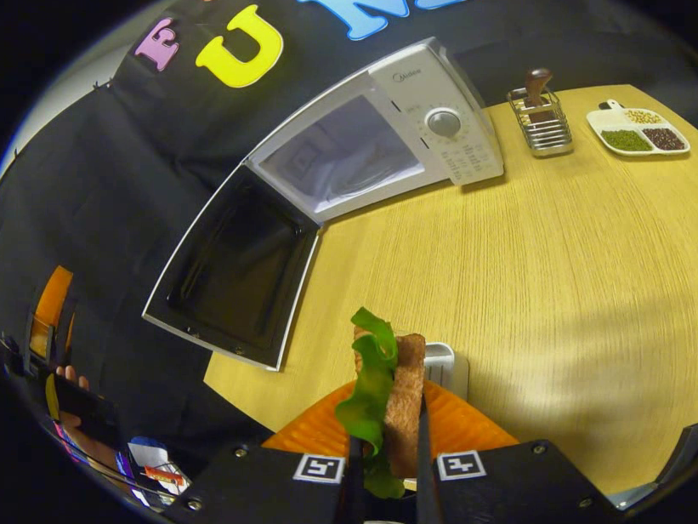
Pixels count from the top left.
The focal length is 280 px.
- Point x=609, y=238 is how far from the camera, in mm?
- 183 mm.
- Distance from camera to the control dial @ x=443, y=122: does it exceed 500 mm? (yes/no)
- No.
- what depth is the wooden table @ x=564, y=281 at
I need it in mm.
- 205 mm.
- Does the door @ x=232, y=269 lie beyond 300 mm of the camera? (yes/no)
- Yes.
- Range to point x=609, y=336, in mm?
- 145 mm.
